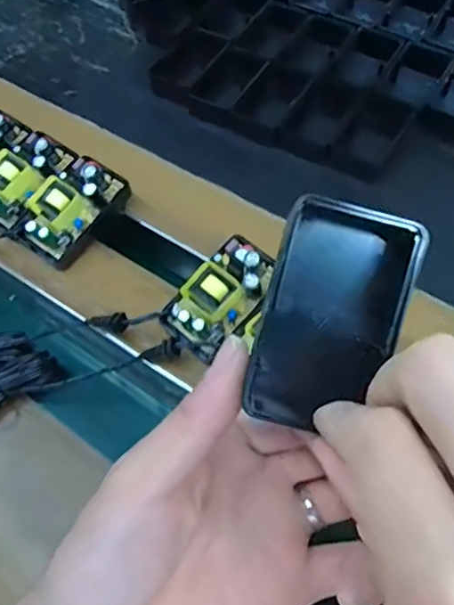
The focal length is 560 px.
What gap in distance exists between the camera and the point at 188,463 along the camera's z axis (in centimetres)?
18.7

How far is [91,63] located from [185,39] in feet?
0.303

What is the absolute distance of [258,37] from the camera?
1.674ft

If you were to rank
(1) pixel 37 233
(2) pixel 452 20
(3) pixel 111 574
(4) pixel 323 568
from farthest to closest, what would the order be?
(2) pixel 452 20, (1) pixel 37 233, (4) pixel 323 568, (3) pixel 111 574

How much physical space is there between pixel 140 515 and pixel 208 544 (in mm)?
38

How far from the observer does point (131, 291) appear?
344 millimetres

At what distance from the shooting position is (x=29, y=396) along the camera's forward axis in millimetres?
363

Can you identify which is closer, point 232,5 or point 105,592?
point 105,592

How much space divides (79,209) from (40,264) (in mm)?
43

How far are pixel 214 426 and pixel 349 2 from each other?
0.485m

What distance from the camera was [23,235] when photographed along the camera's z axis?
35.6cm

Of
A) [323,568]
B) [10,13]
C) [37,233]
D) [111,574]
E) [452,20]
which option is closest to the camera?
[111,574]

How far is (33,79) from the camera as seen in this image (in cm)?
52.7

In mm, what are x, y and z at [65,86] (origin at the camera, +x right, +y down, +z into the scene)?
(-149, -198, 518)

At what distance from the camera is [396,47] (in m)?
0.483

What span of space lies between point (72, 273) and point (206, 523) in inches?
7.95

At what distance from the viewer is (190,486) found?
0.196 meters

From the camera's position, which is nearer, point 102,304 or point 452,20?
point 102,304

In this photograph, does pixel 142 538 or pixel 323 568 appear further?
pixel 323 568

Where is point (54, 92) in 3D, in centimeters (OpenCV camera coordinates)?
(-15.5, -18.9, 50.7)

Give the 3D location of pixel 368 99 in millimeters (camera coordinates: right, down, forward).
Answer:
(121, -173, 480)

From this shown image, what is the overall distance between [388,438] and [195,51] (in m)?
0.456

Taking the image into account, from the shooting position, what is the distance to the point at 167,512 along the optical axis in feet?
0.613
